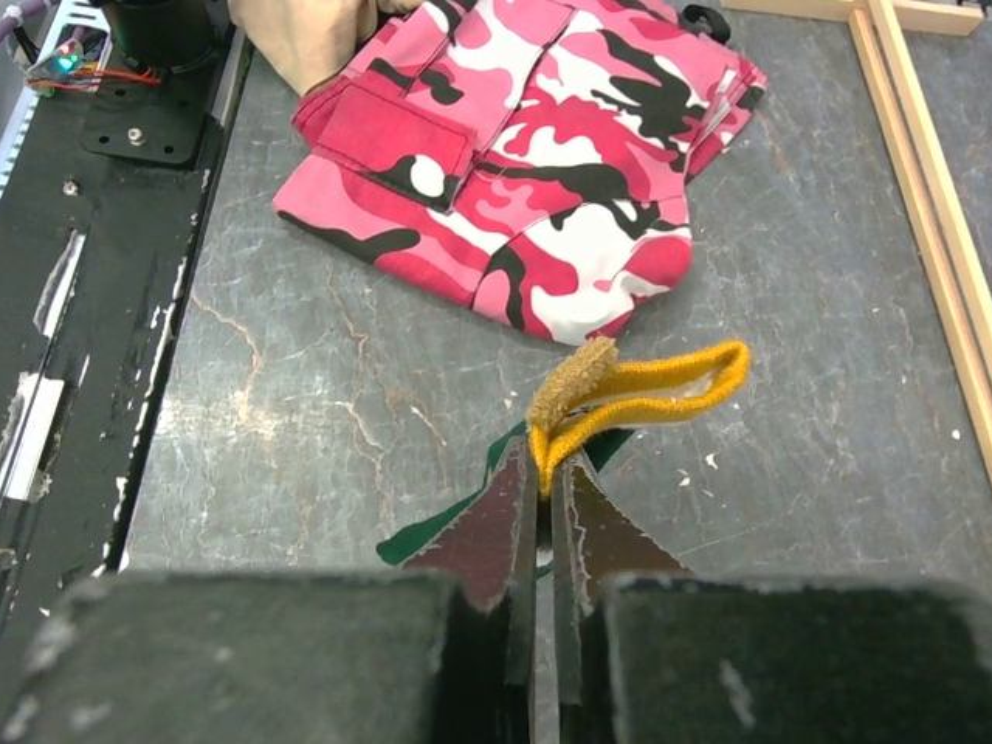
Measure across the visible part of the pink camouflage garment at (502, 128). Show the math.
Physical span ~ 26.1 cm
Opposite edges: (349, 64), (686, 206)
Span in pixels = sqrt((686 - 349)**2 + (206 - 64)**2) = 366 px
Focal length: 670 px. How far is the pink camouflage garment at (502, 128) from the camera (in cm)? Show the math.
Depth = focal length * physical span / span in pixels = 670 * 26.1 / 366 = 47.8 cm
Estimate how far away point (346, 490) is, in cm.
40.3
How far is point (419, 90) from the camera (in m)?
0.467
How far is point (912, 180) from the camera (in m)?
0.568
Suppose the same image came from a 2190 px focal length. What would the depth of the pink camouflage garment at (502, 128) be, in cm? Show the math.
Depth = focal length * physical span / span in pixels = 2190 * 26.1 / 366 = 156.2 cm
